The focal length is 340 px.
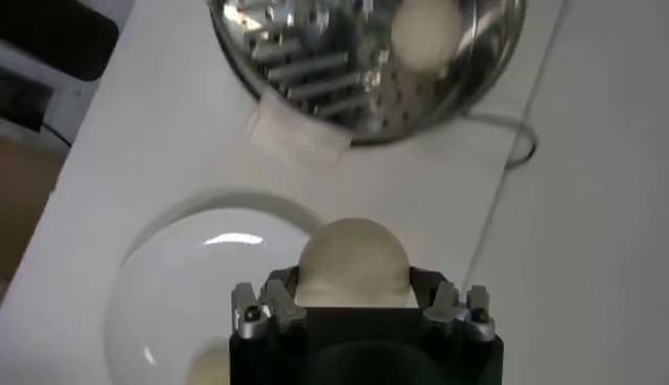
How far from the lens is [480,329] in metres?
0.145

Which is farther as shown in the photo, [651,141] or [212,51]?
[651,141]

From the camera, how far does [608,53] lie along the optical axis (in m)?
0.562

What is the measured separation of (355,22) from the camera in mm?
351

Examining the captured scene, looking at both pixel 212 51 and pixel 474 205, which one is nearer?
pixel 212 51

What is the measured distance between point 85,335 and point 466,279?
546 millimetres

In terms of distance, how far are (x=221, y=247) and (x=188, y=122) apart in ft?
0.565

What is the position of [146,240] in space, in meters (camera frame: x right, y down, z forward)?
(-0.244, 0.059, 0.434)

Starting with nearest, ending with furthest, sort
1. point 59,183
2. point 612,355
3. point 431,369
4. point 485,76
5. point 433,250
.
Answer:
point 431,369, point 485,76, point 59,183, point 433,250, point 612,355

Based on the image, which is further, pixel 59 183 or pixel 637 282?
pixel 637 282

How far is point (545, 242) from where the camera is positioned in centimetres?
56.7

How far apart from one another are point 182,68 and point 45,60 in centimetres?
61.1

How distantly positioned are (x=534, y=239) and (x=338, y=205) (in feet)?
1.100

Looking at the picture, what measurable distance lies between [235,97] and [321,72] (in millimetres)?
173

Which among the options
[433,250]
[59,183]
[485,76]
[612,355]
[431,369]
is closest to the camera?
[431,369]

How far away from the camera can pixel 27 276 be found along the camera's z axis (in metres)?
0.421

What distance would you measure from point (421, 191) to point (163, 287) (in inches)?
15.41

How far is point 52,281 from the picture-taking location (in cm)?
42.7

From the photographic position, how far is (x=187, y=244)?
45.0 cm

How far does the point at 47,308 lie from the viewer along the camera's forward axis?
1.400 ft

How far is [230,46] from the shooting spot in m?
0.276

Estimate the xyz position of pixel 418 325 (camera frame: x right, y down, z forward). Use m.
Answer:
(0.036, 0.059, 0.153)

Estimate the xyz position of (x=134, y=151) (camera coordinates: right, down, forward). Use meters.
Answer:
(-0.266, -0.056, 0.443)
